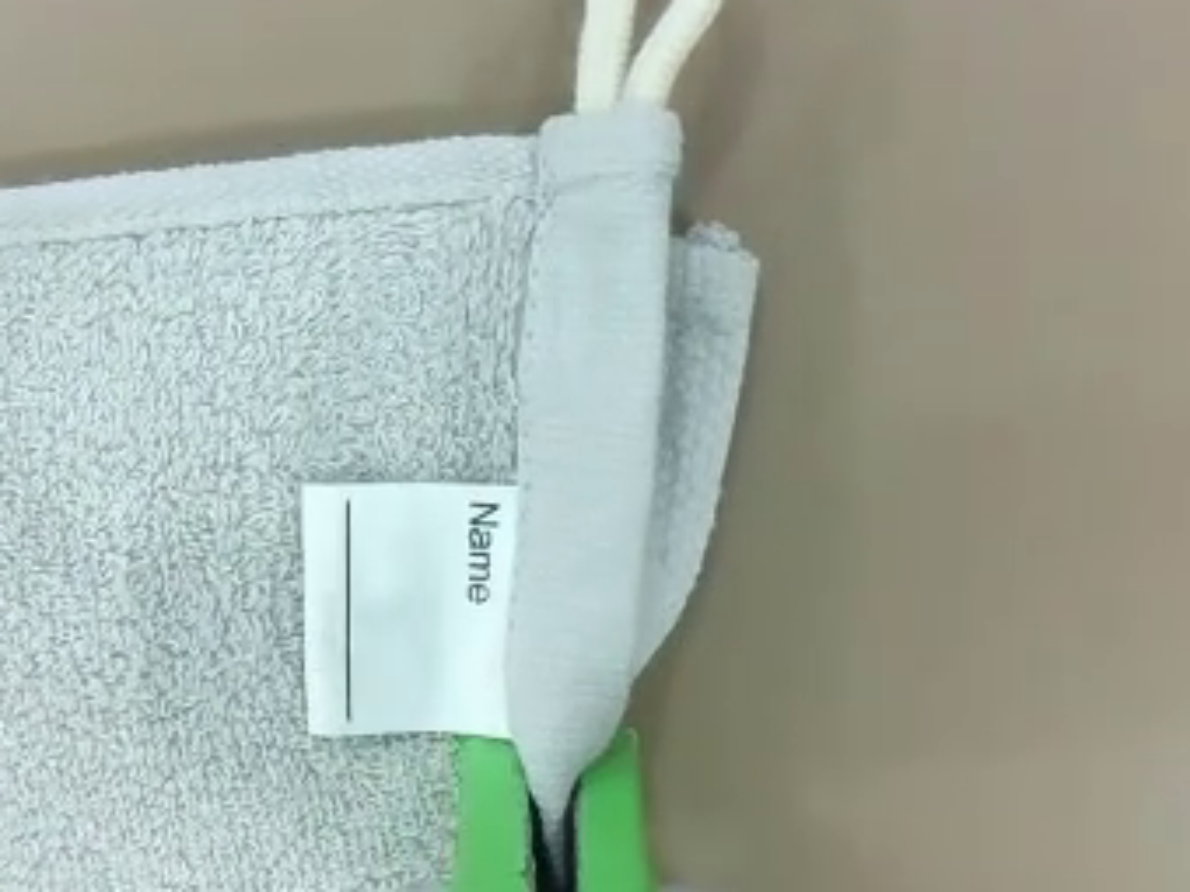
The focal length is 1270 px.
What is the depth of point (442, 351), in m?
0.151
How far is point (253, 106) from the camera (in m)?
0.149
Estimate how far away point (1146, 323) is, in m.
0.152
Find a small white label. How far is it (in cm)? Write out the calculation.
Pixel: (407, 561)
Opposite edges: (409, 484), (409, 732)
Span in the image = 732 - 484 = 248 px
Actual span ~ 3.2 cm
Depth = focal length * actual span / span in the image = 1270 * 3.2 / 248 = 16.4 cm
